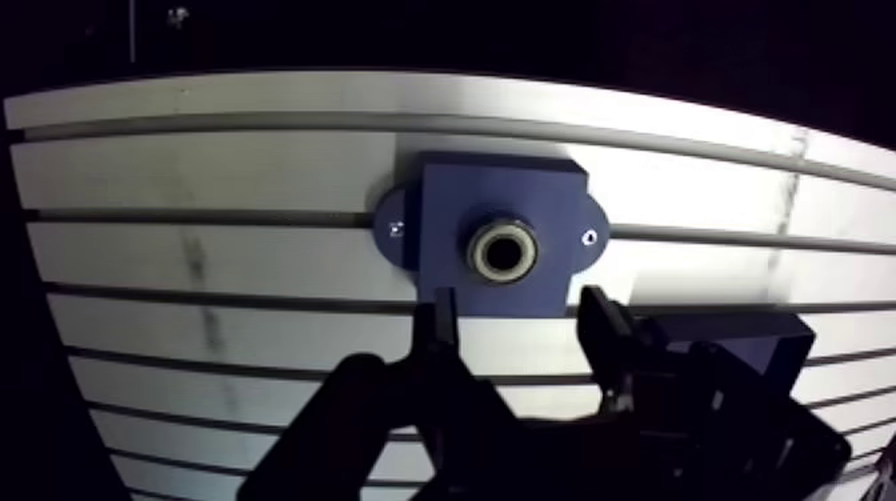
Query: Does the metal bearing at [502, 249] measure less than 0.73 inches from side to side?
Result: No.
